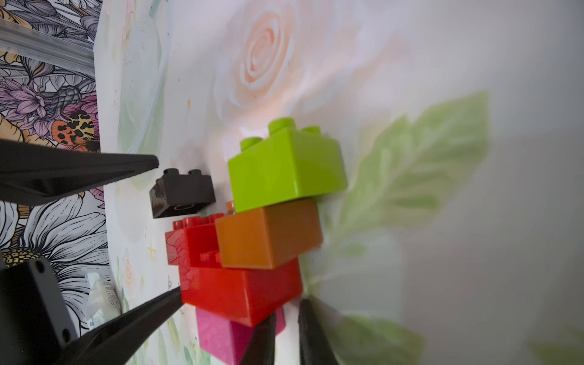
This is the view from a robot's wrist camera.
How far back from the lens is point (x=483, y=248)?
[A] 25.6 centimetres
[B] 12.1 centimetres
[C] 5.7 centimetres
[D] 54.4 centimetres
[C]
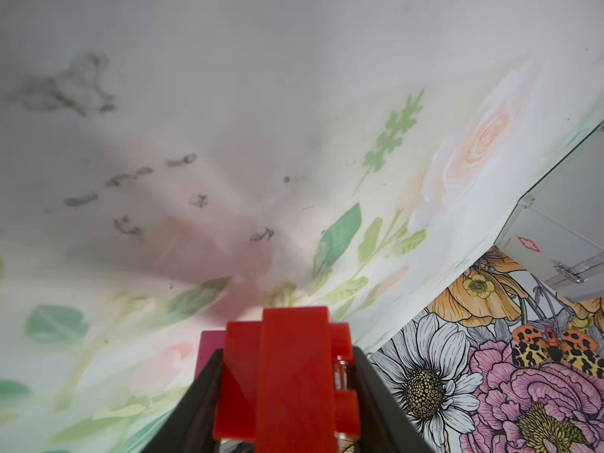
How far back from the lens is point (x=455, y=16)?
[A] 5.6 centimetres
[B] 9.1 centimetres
[B]
